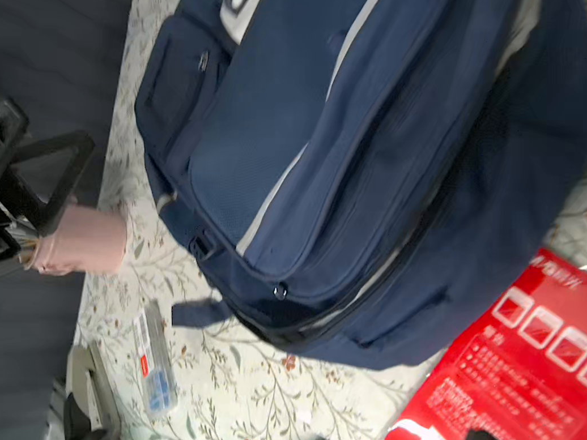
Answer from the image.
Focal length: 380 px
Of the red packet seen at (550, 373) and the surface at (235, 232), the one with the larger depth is the surface at (235, 232).
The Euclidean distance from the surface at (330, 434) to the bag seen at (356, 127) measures 22.6 centimeters.
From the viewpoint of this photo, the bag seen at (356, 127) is 20.9 centimeters away.
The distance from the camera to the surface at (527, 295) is 22.0 centimeters.
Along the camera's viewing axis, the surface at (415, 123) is 20.1 centimeters out.
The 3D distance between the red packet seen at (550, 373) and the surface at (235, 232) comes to 22.0 centimeters.
